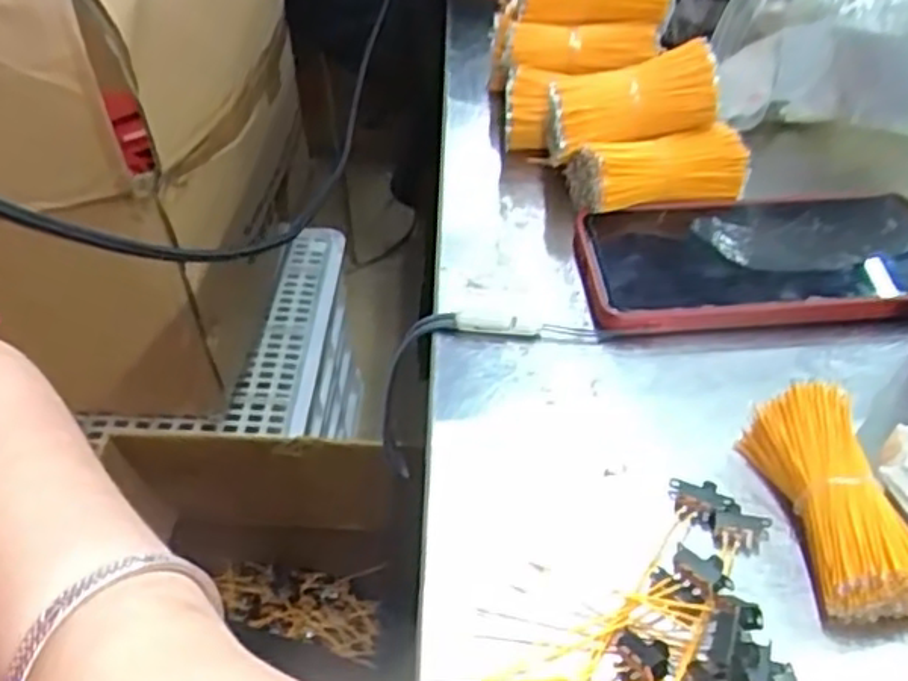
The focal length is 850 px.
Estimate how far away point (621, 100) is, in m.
0.41
